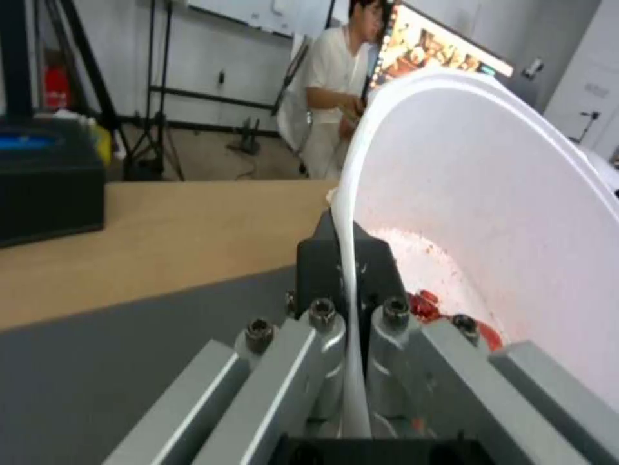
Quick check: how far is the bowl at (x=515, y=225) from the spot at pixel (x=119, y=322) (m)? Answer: 0.44 m
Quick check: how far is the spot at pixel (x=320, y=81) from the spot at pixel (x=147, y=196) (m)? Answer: 1.62 m
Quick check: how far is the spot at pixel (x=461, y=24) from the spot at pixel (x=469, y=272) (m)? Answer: 4.75 m
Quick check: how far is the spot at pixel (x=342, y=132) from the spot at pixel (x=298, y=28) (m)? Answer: 1.39 m
